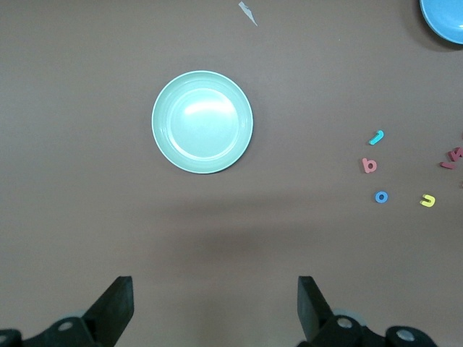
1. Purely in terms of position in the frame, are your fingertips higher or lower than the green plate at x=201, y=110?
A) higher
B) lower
B) lower
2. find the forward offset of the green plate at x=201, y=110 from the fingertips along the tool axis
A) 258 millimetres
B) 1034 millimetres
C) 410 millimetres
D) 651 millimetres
C) 410 millimetres
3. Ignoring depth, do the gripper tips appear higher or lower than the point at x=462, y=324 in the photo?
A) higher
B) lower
A) higher
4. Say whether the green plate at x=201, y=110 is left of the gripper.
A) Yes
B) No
A) Yes
